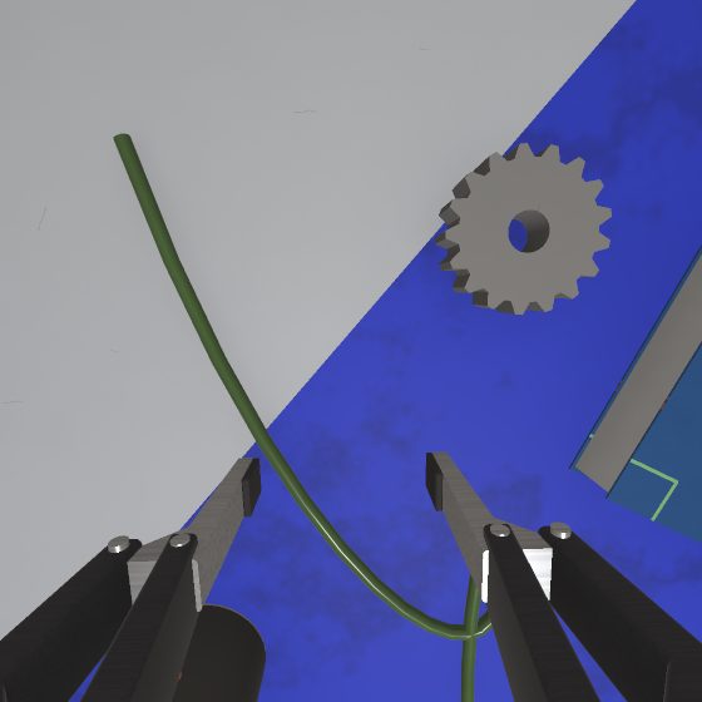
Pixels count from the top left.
What's the camera depth reading for the gear seen at 547,223?
1: 14.5 cm
2: 20.7 cm

1

Is the spot at 292,115 or the spot at 558,519 the nearer one?
1: the spot at 292,115
2: the spot at 558,519

1

In this picture, how far from the camera is the spot at 408,416?
1: 29.4 cm
2: 17.4 cm

2

Which one is closer up, the spot at 58,119 or the spot at 429,686?
1: the spot at 58,119
2: the spot at 429,686

1

I'd like the distance from the camera to the spot at 138,136.
1: 15.6 cm
2: 28.0 cm
3: 4.8 cm
4: 8.7 cm

1

the spot at 276,182 further than 33 cm from cam
1: No
2: Yes

1

